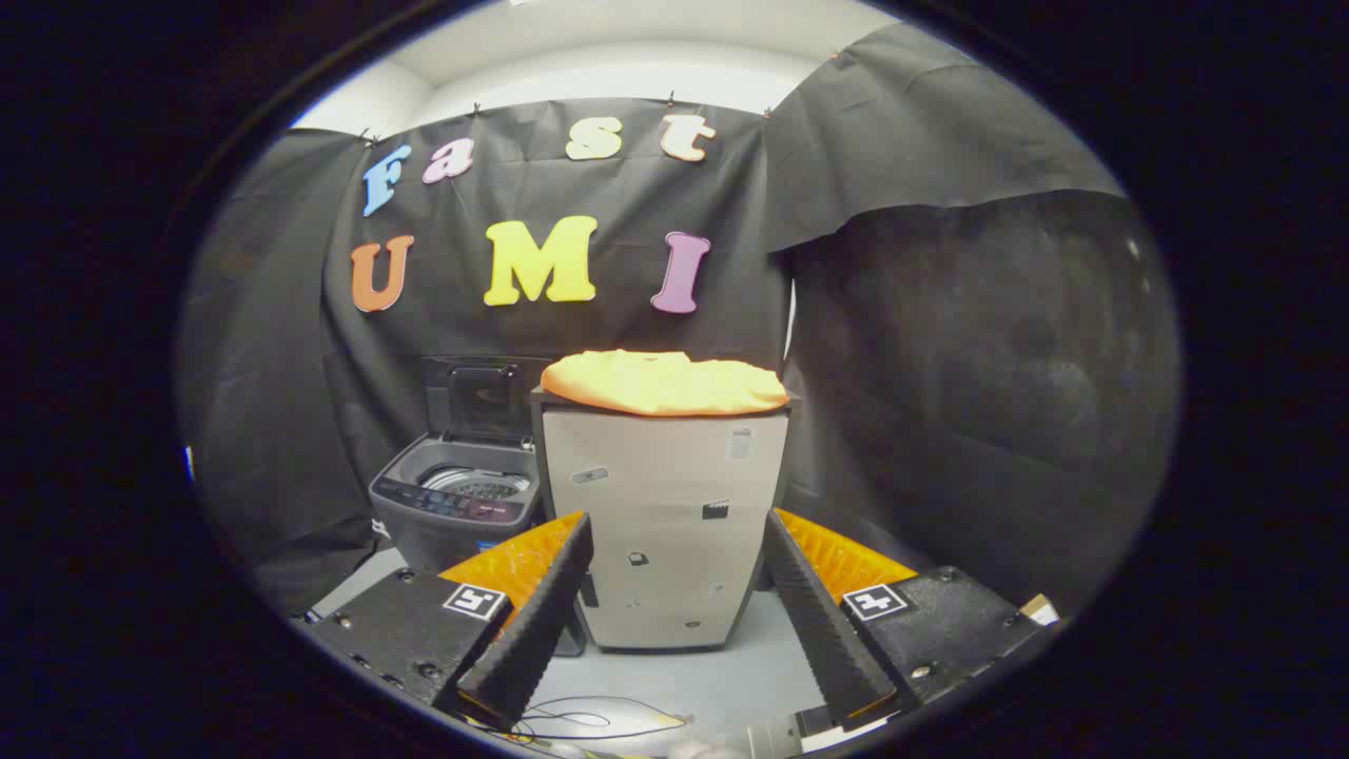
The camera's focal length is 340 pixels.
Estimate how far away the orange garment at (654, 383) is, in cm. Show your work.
Real span ~ 33.1 cm
Edges: (542, 379), (784, 388)
Span in the image = sqrt((784 - 542)**2 + (388 - 379)**2) = 242 px
Depth = focal length * real span / span in the image = 340 * 33.1 / 242 = 46.5 cm
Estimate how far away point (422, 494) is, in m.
0.455
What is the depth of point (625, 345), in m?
1.029
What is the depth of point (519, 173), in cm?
80.1
